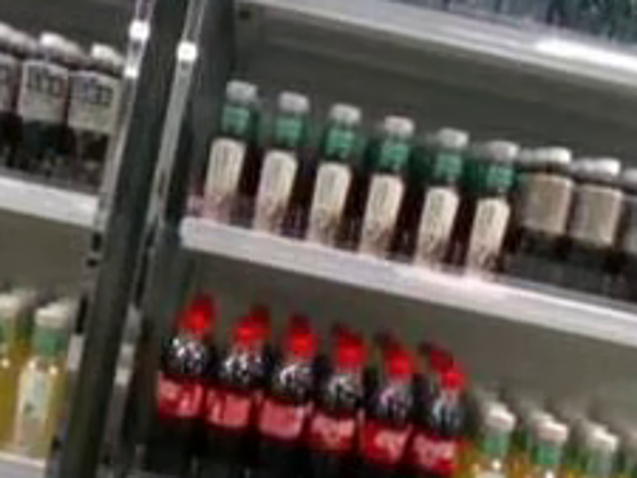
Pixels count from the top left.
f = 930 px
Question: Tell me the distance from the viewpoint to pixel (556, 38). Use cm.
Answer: 132 centimeters

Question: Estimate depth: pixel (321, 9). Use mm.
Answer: 1288 millimeters

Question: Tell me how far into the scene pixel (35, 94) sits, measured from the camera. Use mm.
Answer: 1267 millimeters

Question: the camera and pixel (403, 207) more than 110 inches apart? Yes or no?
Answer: No

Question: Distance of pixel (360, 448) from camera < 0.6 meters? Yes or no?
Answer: No

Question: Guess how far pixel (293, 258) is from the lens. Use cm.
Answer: 126 centimeters

